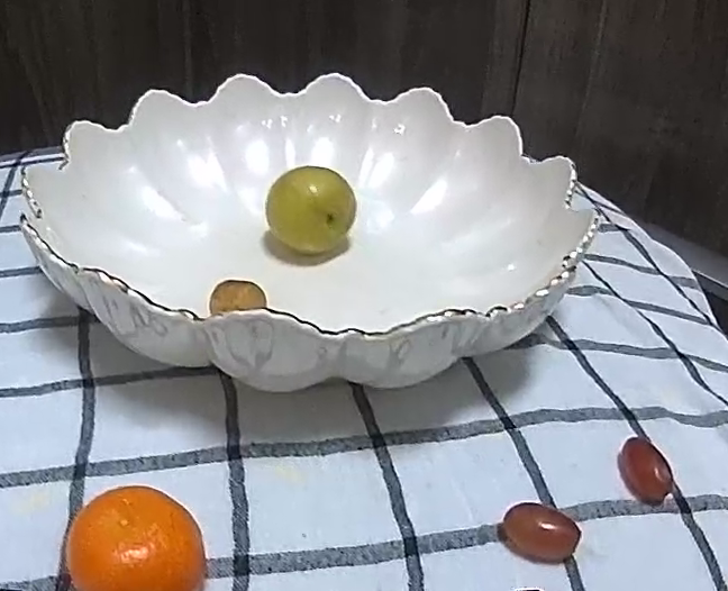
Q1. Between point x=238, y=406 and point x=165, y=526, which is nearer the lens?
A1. Point x=165, y=526

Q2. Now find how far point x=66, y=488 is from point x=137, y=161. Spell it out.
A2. Twenty-two centimetres

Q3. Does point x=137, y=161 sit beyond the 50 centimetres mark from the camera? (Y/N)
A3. N

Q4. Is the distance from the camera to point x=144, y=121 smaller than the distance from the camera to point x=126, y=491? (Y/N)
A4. N

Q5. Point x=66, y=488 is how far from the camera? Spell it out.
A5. Twenty-four centimetres

